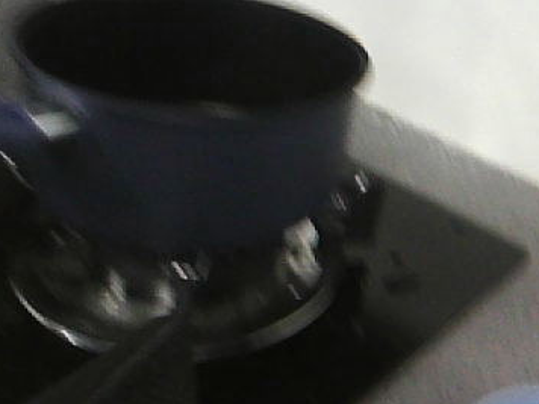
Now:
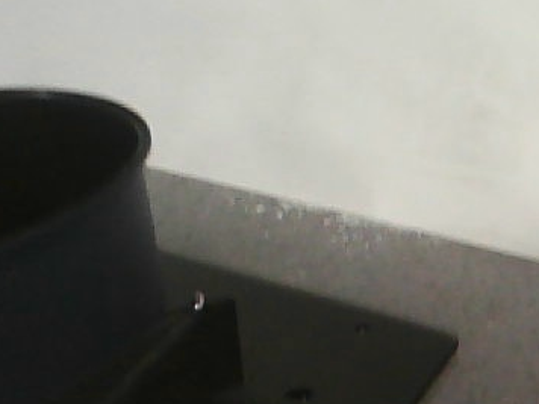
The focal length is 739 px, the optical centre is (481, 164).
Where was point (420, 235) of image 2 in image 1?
[504, 170]
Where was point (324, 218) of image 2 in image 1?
[430, 142]
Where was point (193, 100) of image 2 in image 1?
[340, 18]
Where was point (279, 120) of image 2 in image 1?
[409, 51]
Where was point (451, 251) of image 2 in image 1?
[529, 189]
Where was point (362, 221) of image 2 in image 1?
[460, 152]
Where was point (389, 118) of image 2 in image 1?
[503, 70]
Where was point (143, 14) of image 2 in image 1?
out of view
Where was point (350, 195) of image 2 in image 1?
[453, 126]
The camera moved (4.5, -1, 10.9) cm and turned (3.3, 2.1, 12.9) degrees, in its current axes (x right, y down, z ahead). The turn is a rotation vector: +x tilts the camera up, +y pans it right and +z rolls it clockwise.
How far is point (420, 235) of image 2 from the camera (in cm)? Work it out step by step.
In image 1: (504, 170)
Lens distortion: small
Without the rotation = (504, 170) rotated by (-3.3, -2.1, -12.9) degrees = (483, 210)
Parallax in x = 483 - 420 = 63 px
Pixels from centre = 483 - 481 = 2 px
Depth = (focal length · move right - pixels from centre · move ahead) / parallax = (739 · 4.5 - 2 · 10.9) / 63 = (3325.5 - 21.8) / 63 = 3303.7 / 63 = 52.4 cm
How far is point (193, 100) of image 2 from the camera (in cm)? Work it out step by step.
In image 1: (340, 18)
Lens distortion: small
Without the rotation = (340, 18) rotated by (-3.3, -2.1, -12.9) degrees = (289, 98)
Parallax in x = 289 - 193 = 96 px
Pixels from centre = 289 - 481 = -192 px
Depth = (focal length · move right - pixels from centre · move ahead) / parallax = (739 · 4.5 - (-192) · 10.9) / 96 = (3325.5 - (-2092.8)) / 96 = 5418.3 / 96 = 56.4 cm
